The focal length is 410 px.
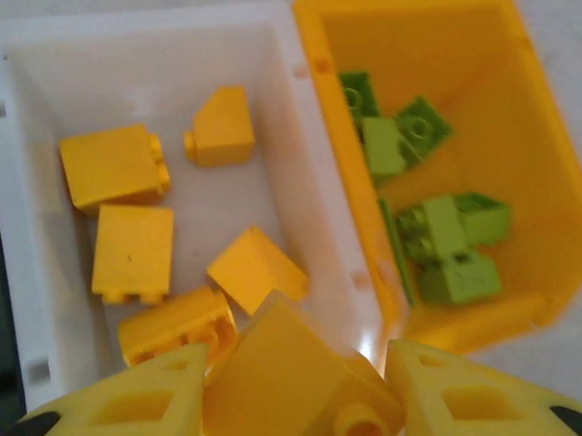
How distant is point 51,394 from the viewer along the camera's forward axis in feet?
0.42

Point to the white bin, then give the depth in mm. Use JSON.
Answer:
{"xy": [310, 200], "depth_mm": 175}

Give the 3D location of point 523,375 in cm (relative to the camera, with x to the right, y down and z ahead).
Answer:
(14.4, 9.7, 24.9)

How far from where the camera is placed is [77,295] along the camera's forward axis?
166 millimetres

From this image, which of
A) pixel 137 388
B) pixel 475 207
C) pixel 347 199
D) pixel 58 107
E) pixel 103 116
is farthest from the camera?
pixel 475 207

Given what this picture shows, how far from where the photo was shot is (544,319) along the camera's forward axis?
0.22 metres

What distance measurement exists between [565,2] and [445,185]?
206 millimetres

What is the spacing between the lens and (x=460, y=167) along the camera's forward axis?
0.26 m

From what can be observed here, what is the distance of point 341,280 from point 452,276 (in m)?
0.08

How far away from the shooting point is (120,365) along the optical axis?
0.20 m

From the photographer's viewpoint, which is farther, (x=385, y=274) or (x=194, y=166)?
(x=194, y=166)

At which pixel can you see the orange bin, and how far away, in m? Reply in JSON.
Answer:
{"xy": [554, 169], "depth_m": 0.195}

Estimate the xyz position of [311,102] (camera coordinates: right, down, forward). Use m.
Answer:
(0.008, -0.048, 0.167)

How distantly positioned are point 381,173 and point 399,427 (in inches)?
6.62

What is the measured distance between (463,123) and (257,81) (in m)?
0.13

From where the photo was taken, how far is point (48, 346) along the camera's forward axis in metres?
0.13

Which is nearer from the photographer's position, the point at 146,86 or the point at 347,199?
the point at 347,199

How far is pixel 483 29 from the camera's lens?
20.7cm

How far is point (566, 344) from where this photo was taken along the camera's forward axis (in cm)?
25.9
